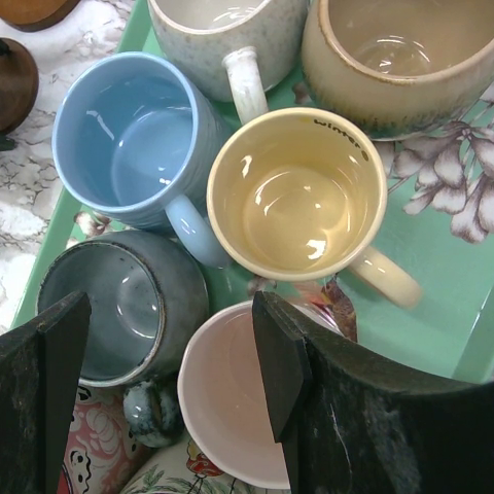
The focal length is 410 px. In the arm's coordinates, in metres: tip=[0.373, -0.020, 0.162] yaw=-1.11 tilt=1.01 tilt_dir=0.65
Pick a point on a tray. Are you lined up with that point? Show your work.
Tray: pixel (453, 337)
Spot straight below the gripper: (236, 293)
Offset right in the picture ≈ 0.135 m
Offset up in the picture ≈ -0.029 m
Picture right, in the arm's axes = (cos(yaw), sin(yaw)) = (cos(-1.11), sin(-1.11)) = (0.445, -0.896)
Picture up, in the arm's axes = (-sin(yaw), cos(yaw)) = (0.896, 0.445)
Move = offset right × picture right + offset up × picture up = 0.135 × (0.445, -0.896) + (-0.029) × (0.896, 0.445) = (0.034, -0.134) m
Target = tip + move = (0.373, -0.020) + (0.034, -0.134) = (0.407, -0.154) m
Distance to move = √(0.034² + (-0.134)²) = 0.138 m
Lined up (within 0.02 m)? 0.138 ≥ 0.02, so no
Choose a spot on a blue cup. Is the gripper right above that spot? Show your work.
Blue cup: pixel (138, 136)
Spot straight below the gripper: (236, 293)
Offset right in the picture ≈ -0.068 m
Offset up in the picture ≈ 0.117 m
Picture right, in the arm's axes = (cos(yaw), sin(yaw)) = (cos(-1.11), sin(-1.11)) = (0.445, -0.896)
Picture up, in the arm's axes = (-sin(yaw), cos(yaw)) = (0.896, 0.445)
Move = offset right × picture right + offset up × picture up = -0.068 × (0.445, -0.896) + 0.117 × (0.896, 0.445) = (0.075, 0.113) m
Target = tip + move = (0.373, -0.020) + (0.075, 0.113) = (0.448, 0.093) m
Distance to move = √(0.075² + 0.113²) = 0.136 m
Lined up (within 0.02 m)? 0.136 ≥ 0.02, so no
